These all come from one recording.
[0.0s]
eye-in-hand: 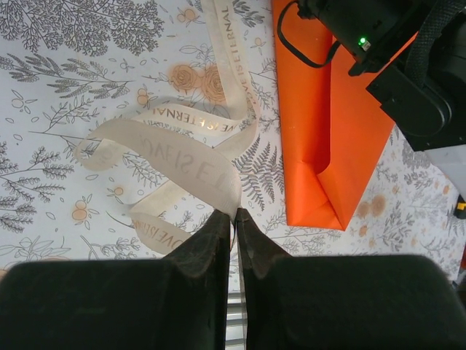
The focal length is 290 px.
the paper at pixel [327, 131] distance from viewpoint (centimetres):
35.5
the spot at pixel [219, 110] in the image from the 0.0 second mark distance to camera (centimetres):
33.8
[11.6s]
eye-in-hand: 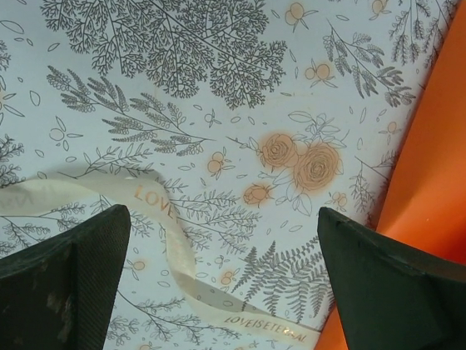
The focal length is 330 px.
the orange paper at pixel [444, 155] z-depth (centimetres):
26.3
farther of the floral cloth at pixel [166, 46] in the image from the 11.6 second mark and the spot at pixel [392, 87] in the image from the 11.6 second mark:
spot at pixel [392, 87] in the image from the 11.6 second mark
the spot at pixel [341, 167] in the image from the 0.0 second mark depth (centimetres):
38.5
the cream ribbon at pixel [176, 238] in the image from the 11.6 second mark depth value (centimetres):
25.5
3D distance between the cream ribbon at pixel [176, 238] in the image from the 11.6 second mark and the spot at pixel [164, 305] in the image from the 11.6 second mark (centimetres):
6.6
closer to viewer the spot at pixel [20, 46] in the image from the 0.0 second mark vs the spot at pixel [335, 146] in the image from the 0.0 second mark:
spot at pixel [20, 46] in the image from the 0.0 second mark
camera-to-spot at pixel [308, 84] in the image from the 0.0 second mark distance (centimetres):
35.3
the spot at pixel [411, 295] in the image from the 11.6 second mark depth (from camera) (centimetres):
7.5
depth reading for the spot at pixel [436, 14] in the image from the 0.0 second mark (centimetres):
16.0
